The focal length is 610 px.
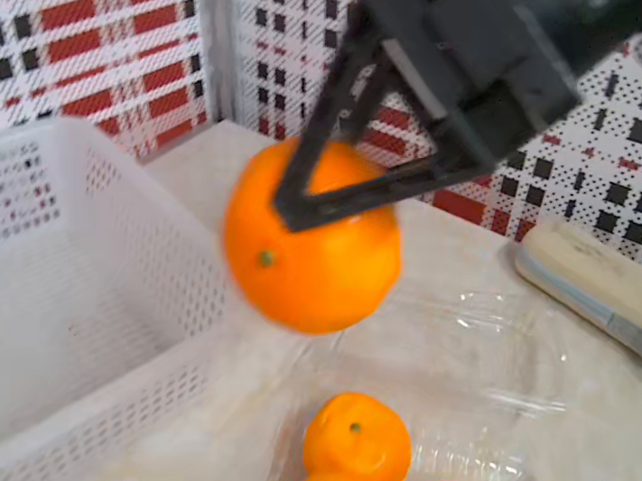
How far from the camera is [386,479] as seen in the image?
39.9 cm

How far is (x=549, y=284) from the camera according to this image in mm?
588

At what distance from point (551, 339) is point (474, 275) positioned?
0.098m

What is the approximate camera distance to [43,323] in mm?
542

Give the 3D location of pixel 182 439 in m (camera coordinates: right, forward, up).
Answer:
(-0.107, 0.462, -0.145)

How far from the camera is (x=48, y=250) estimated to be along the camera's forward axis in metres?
0.617

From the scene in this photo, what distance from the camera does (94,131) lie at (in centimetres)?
59.8

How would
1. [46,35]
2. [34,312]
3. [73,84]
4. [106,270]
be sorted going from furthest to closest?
[73,84], [46,35], [106,270], [34,312]

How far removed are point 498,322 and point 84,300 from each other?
39.0 cm

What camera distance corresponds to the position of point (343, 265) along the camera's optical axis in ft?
0.752

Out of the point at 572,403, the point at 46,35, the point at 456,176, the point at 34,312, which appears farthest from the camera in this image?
the point at 46,35

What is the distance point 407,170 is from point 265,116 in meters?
0.704

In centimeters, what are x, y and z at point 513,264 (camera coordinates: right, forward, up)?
(20.0, 64.0, -2.5)

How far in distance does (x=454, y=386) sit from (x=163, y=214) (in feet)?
0.925

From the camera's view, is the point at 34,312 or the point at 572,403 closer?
the point at 572,403

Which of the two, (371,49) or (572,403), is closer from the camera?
(371,49)

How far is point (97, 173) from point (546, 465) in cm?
47.3

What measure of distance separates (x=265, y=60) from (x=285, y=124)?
0.085 m

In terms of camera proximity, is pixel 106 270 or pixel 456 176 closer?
pixel 456 176

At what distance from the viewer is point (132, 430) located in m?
0.437

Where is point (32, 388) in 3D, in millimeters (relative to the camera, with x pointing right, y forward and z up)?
(-235, 487, -114)

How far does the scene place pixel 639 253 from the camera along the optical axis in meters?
0.661

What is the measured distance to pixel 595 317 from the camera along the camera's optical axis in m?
0.564
